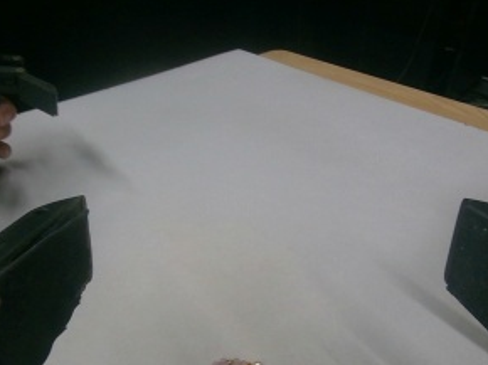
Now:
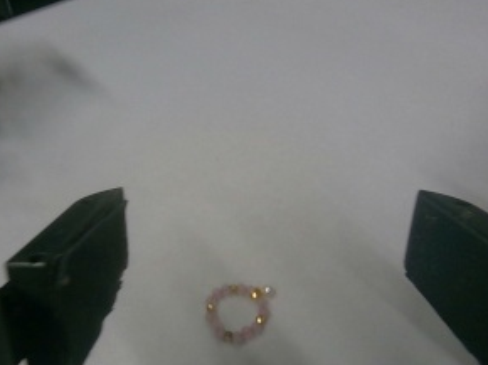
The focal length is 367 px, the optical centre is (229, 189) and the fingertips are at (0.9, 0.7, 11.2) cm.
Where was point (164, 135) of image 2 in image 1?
[170, 218]
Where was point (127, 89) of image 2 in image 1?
[140, 175]
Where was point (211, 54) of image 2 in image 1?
[213, 149]
